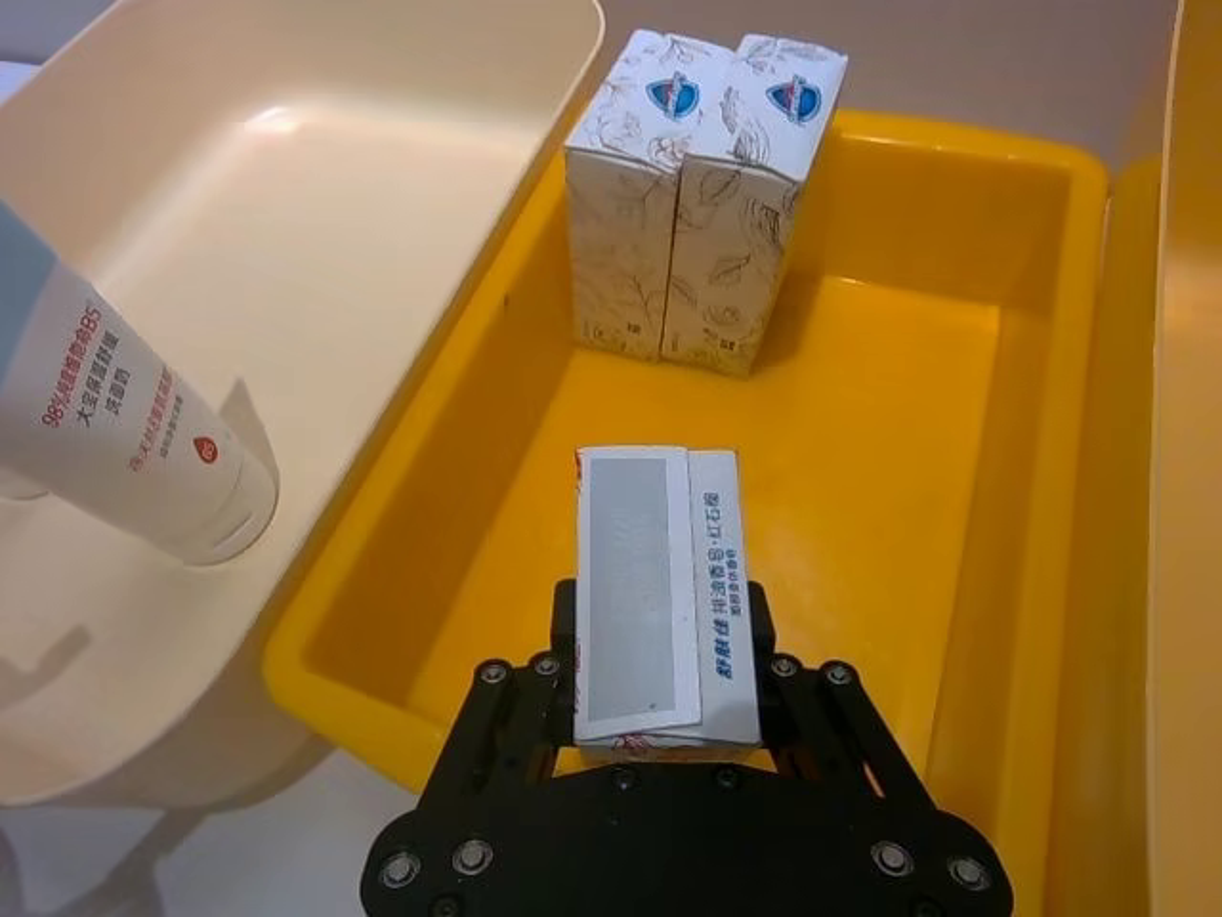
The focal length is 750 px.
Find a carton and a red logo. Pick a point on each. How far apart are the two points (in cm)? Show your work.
Carton: pixel (749, 161), depth: about 20.7 cm
Red logo: pixel (205, 444), depth: about 25.2 cm
Gap in the image plane: about 19.2 cm
Depth gap = 25.2 - 20.7 = 4.5 cm
Total distance = sqrt(gap in the image plane^2 + depth gap^2) = sqrt(19.2^2 + 4.5^2) = 19.7 cm
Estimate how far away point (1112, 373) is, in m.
0.18
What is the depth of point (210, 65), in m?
0.39
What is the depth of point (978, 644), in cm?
20.1
